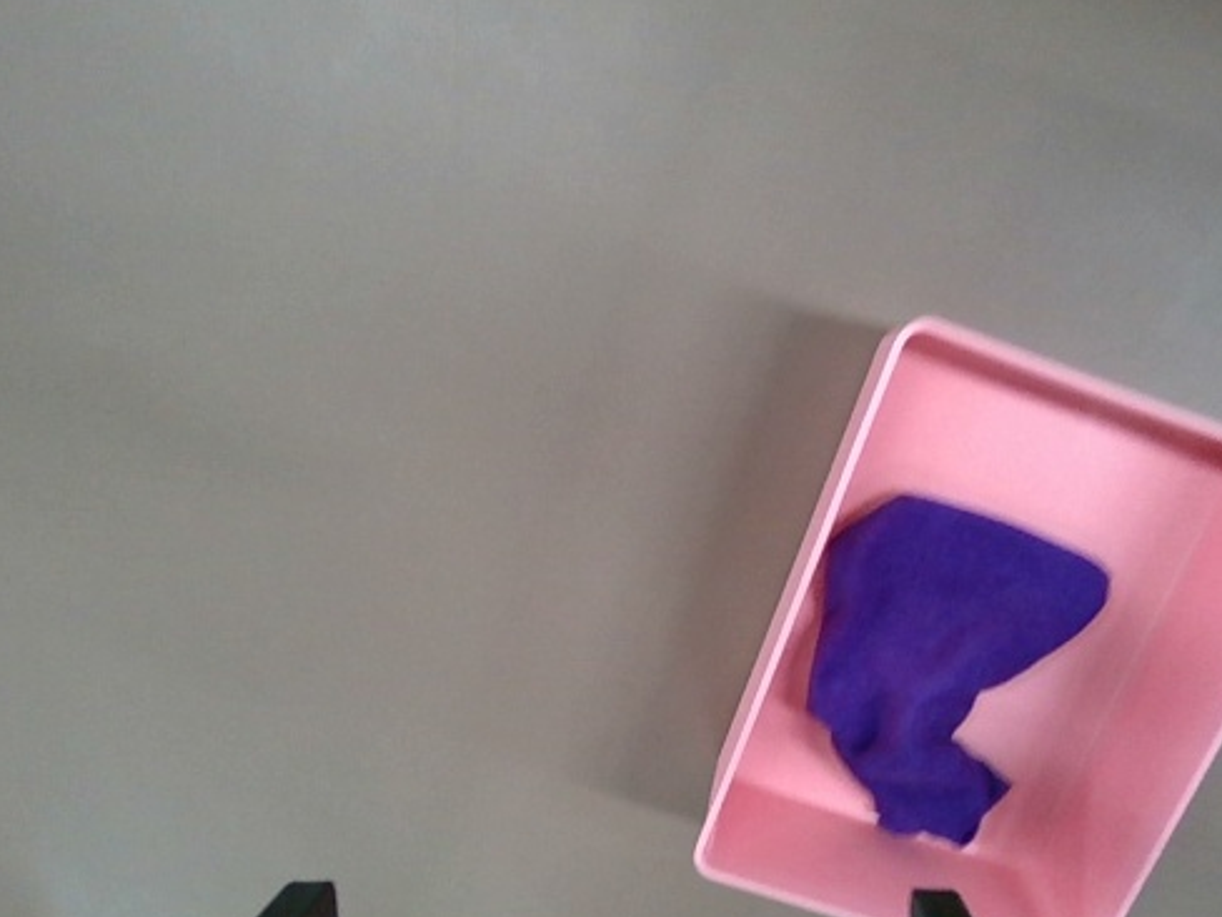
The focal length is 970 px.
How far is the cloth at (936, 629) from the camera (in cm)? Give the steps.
Actual size ≈ 17.4 cm
Endpoints: (859, 780), (994, 520)
Size in pixels = sqrt((994 - 859)^2 + (780 - 520)^2) = 293 px
Depth = focal length * actual size / size in pixels = 970 * 17.4 / 293 = 57.6 cm
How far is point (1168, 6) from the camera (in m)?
0.49
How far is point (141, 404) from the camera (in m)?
0.58
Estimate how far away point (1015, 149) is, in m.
0.52
